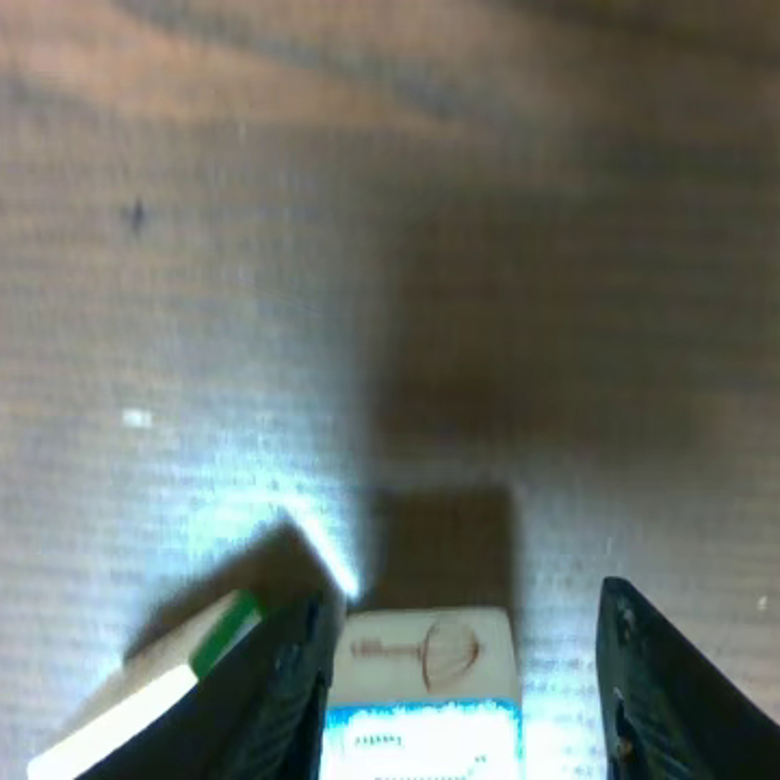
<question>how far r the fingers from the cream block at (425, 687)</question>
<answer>1 cm</answer>
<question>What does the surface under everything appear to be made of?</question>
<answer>Wood, or a wood-look material</answer>
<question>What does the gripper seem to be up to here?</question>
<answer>It seems to be reaching around a pale, block-like object with a brown picture on its end, perhaps to grasp it.</answer>
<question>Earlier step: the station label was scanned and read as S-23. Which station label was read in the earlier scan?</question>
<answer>The station label was read as S-23.</answer>
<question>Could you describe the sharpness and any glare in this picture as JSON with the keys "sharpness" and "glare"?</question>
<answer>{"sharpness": "blurry", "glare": "bright reflection on the surface at lower left"}</answer>
